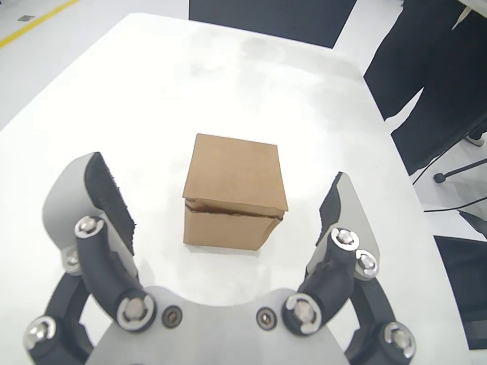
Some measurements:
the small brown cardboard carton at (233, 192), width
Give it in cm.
Close to 7.9 cm.
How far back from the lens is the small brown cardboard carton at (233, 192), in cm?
Around 16.9 cm.
